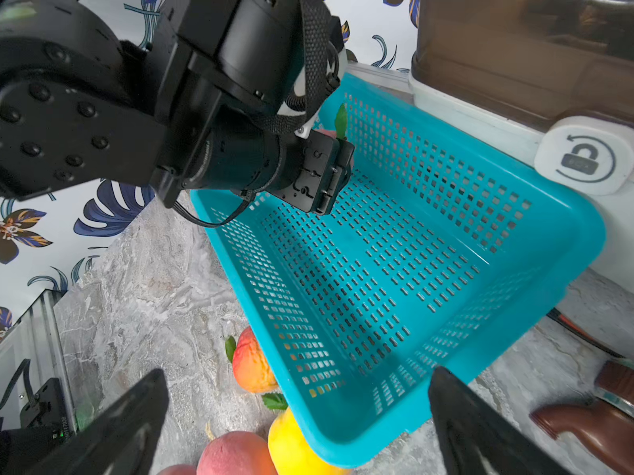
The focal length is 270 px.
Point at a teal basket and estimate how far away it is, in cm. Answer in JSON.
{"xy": [380, 291], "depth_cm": 32.2}
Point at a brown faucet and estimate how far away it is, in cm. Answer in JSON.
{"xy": [607, 431], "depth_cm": 19.8}
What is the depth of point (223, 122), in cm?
17.2
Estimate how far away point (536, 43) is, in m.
0.18
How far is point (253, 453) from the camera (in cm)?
25.2
